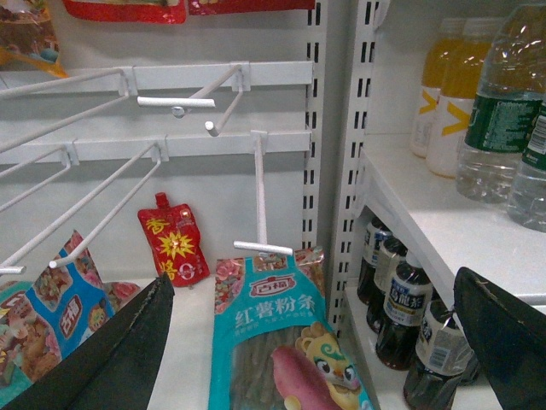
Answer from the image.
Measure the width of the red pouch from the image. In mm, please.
Just about 91 millimeters.
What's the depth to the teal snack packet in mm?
It's roughly 461 millimeters from the lens.
